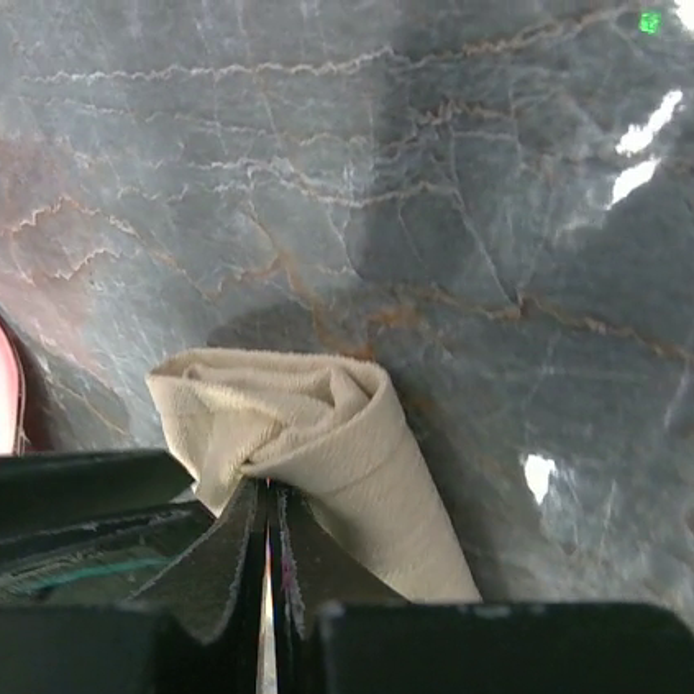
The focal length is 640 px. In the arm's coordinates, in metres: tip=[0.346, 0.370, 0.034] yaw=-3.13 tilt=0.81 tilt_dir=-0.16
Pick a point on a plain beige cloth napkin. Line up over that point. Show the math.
Plain beige cloth napkin: pixel (310, 422)
Spot straight below the gripper: (329, 439)
Error right in the picture ≈ 0.009 m (as if seen from straight overhead; perspective puts the point's pixel left of the landing spot)
Error up in the picture ≈ 0.026 m
Picture right, in the arm's axes = (cos(yaw), sin(yaw)) = (cos(-3.13), sin(-3.13)) = (-1.000, -0.012)
Picture up, in the arm's axes = (-sin(yaw), cos(yaw)) = (0.012, -1.000)
Move = error right × picture right + error up × picture up = 0.009 × (-1.000, -0.012) + 0.026 × (0.012, -1.000) = (-0.009, -0.026) m
Target = tip + move = (0.346, 0.370) + (-0.009, -0.026) = (0.337, 0.344) m
Length of the move = √((-0.009)² + (-0.026)²) = 0.028 m
Lined up before the move (within 0.02 m)? 0.028 ≥ 0.02, so no
